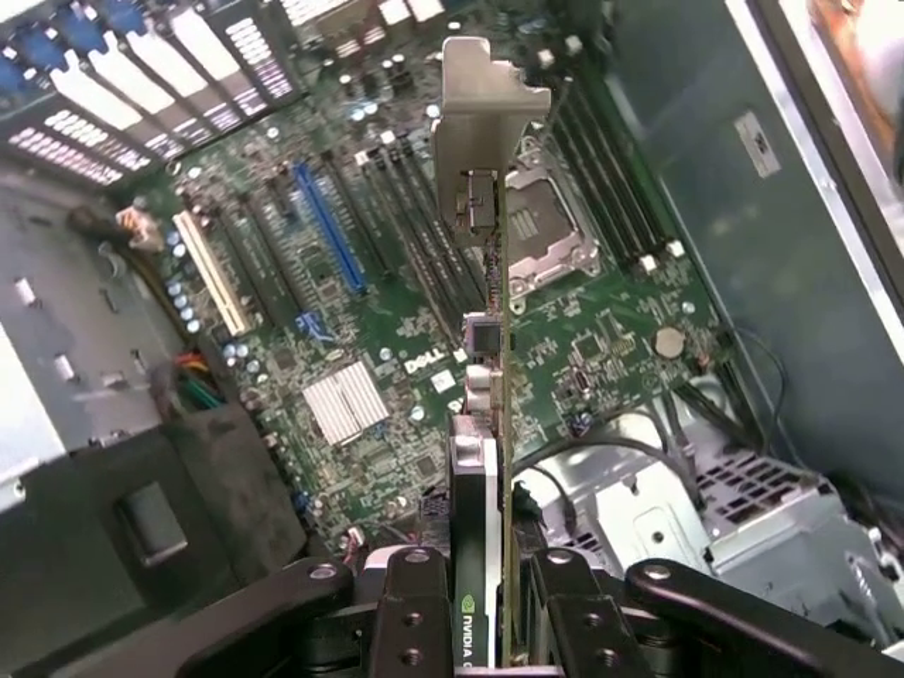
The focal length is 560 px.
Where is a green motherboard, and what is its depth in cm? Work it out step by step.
Location: (312, 257)
Opposite edges: (216, 347), (635, 153)
Apparent span = √((635 − 216)² + (347 − 153)²) = 462 px
Actual span ≈ 30.7 cm
Depth = focal length × actual span / apparent span = 560 × 30.7 / 462 = 37.2 cm
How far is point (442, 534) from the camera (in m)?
0.129
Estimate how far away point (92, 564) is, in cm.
22.5
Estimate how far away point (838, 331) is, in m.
0.262
